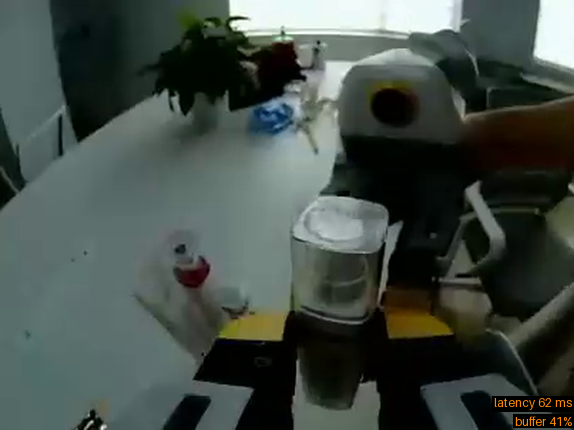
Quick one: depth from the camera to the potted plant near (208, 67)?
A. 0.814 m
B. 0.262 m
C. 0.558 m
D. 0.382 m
A

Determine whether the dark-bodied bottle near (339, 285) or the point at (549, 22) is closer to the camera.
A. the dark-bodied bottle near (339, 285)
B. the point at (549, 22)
A

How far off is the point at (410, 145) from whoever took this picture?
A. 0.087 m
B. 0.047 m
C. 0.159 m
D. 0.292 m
C

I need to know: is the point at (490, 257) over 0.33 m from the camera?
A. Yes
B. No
A

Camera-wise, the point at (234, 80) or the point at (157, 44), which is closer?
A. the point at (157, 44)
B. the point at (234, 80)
B

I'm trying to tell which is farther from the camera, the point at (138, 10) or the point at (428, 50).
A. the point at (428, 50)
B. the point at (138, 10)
B

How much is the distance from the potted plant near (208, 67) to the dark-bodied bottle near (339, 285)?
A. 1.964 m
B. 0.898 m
B

